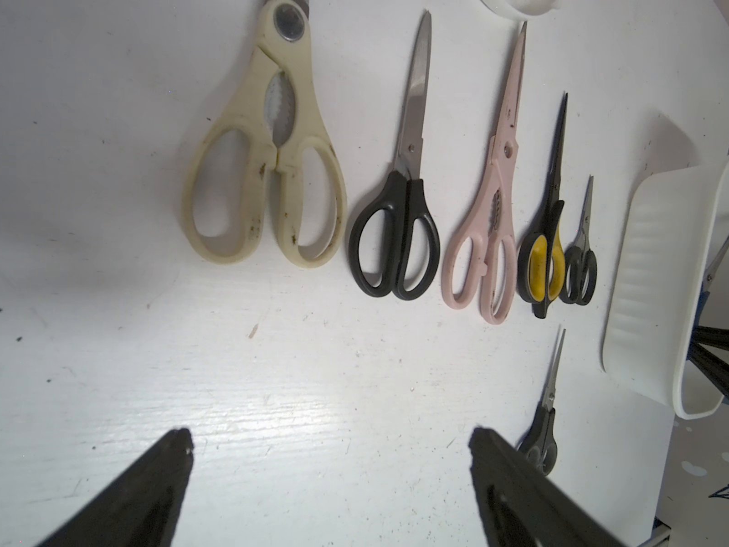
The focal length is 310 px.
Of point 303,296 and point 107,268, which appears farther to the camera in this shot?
point 303,296

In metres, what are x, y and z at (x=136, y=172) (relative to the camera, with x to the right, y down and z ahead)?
(-0.101, -0.042, 0.124)

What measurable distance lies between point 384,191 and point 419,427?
0.538 feet

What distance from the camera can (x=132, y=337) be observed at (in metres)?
0.130

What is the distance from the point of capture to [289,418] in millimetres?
178

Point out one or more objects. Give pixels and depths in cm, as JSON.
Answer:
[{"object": "storage box", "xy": [666, 284], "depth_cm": 32.2}, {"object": "white counter", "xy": [88, 307], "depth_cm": 12.0}]

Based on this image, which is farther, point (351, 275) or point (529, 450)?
point (529, 450)

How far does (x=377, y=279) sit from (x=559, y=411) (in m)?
0.273

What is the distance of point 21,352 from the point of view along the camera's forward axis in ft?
0.361

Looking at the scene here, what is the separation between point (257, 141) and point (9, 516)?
183 millimetres

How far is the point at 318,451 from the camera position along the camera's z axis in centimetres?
19.2

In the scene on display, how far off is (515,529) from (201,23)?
0.209 meters

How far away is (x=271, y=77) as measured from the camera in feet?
0.463

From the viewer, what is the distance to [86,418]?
124 mm

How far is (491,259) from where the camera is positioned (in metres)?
0.247

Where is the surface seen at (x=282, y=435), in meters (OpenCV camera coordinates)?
(-0.049, 0.089, 0.177)

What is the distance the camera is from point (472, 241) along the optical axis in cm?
24.3

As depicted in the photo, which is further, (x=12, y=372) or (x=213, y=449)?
(x=213, y=449)
